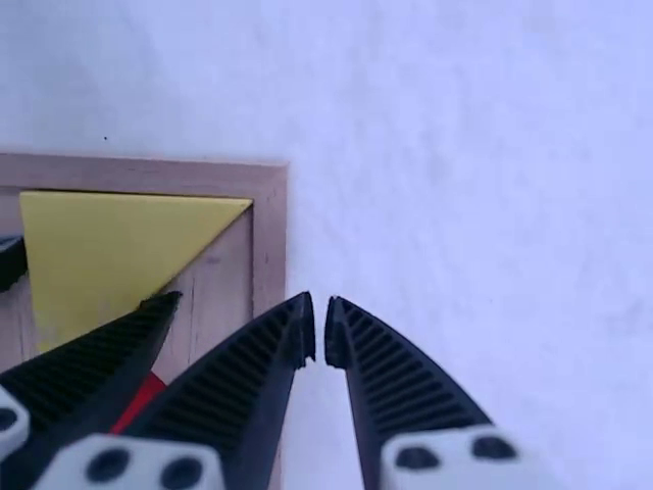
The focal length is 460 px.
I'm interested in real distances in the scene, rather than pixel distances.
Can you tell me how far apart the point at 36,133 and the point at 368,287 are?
0.113 meters

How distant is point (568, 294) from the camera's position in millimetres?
154

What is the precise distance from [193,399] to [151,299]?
63 millimetres

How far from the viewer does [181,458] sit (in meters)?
0.072

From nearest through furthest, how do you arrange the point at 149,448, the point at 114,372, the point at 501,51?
1. the point at 149,448
2. the point at 114,372
3. the point at 501,51

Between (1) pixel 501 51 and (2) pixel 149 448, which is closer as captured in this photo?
(2) pixel 149 448

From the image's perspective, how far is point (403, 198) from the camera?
0.145m

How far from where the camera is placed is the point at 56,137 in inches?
5.49

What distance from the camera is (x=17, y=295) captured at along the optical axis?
5.96 inches

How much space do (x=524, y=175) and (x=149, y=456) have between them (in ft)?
0.414

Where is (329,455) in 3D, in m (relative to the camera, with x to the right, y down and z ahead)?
(-0.003, 0.077, 0.170)

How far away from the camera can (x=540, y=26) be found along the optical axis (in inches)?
5.26

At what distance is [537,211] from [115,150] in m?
0.133

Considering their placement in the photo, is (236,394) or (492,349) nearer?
(236,394)

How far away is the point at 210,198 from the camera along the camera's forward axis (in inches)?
5.56

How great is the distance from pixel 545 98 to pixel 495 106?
0.015 metres

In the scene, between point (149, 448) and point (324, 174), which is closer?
point (149, 448)

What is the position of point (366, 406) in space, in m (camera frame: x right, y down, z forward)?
(0.006, 0.032, 0.091)

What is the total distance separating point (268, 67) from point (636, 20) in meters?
0.108

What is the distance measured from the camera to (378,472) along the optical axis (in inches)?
3.02

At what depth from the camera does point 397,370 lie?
100mm

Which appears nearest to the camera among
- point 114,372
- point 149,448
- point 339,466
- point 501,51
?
point 149,448

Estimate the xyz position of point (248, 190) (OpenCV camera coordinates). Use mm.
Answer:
(-28, -17, 143)
